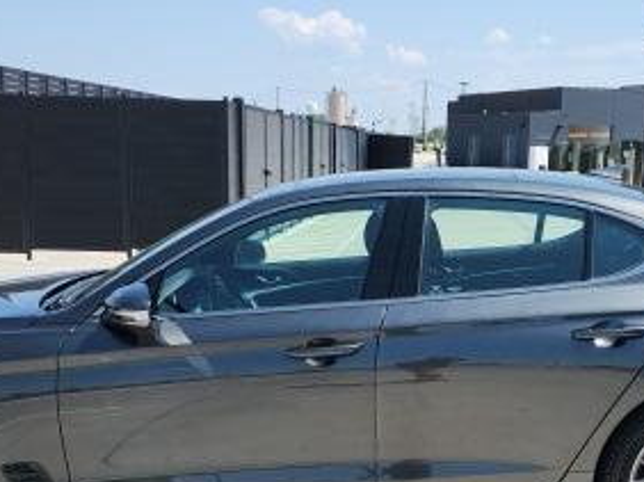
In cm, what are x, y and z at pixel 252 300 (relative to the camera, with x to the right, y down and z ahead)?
(-26, 23, 396)

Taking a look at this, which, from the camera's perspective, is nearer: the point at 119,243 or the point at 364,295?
the point at 364,295

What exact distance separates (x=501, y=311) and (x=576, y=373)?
0.36m

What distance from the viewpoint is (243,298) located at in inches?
156

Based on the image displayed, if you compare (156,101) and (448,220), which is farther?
(156,101)

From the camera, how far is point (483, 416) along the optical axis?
3.68m

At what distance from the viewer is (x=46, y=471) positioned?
3835mm

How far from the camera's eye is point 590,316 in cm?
368

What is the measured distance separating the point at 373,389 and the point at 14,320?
4.56 ft

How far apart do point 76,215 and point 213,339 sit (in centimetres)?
1322

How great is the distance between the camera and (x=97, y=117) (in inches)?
643

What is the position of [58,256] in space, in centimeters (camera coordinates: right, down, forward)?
(-401, 27, 1608)

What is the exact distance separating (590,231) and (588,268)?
156mm

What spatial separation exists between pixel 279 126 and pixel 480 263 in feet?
58.5

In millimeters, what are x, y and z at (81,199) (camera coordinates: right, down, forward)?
(-3747, -623, 16489)

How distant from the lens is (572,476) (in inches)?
146

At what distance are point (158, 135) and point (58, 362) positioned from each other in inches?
506

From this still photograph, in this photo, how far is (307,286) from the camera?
404cm

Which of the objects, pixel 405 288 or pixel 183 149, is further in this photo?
pixel 183 149

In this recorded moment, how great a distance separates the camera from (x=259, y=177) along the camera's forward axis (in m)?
18.9

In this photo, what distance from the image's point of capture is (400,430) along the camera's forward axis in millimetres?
3694
